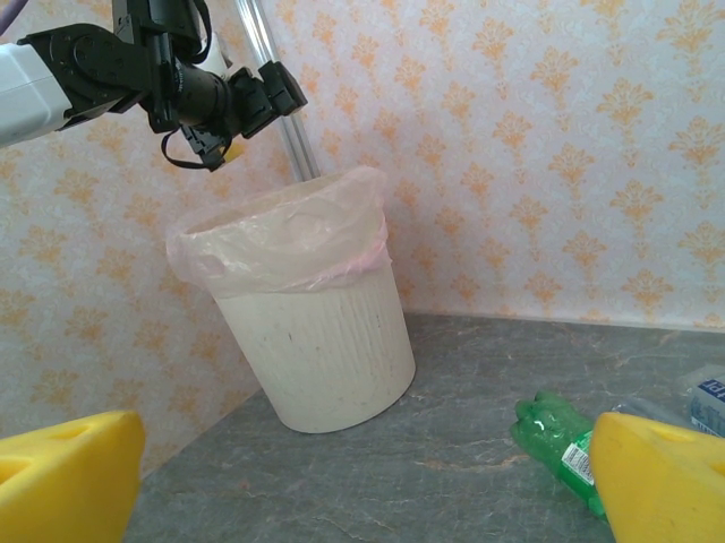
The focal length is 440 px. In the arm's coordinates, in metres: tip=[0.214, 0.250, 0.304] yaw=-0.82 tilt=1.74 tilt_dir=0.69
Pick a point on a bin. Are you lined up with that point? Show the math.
Bin: at (290, 260)
Going straight down, the gripper lands: below the picture
Error right in the picture ≈ -0.098 m
Error up in the picture ≈ 0.386 m
Picture right, in the arm's axes = (cos(yaw), sin(yaw)) = (cos(-0.82), sin(-0.82)) = (0.682, -0.731)
Picture up, in the arm's axes = (-sin(yaw), cos(yaw)) = (0.731, 0.682)
Move = error right · picture right + error up · picture up = -0.098 · (0.682, -0.731) + 0.386 · (0.731, 0.682) = (0.215, 0.335) m
New position = tip + move = (0.214, 0.250) + (0.215, 0.335) = (0.429, 0.585) m
Length of the move = √(0.215² + 0.335²) = 0.398 m
Lined up (within 0.02 m)? 0.398 ≥ 0.02, so no
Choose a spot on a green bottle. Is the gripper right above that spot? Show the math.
Green bottle: at (552, 432)
Going straight down, the gripper lands: below the picture
Error right in the picture ≈ 0.097 m
Error up in the picture ≈ 0.254 m
Picture right, in the arm's axes = (cos(yaw), sin(yaw)) = (cos(-0.82), sin(-0.82)) = (0.682, -0.731)
Picture up, in the arm's axes = (-sin(yaw), cos(yaw)) = (0.731, 0.682)
Move = error right · picture right + error up · picture up = 0.097 · (0.682, -0.731) + 0.254 · (0.731, 0.682) = (0.252, 0.102) m
New position = tip + move = (0.214, 0.250) + (0.252, 0.102) = (0.466, 0.352) m
Length of the move = √(0.252² + 0.102²) = 0.272 m
Lined up (within 0.02 m)? 0.272 ≥ 0.02, so no
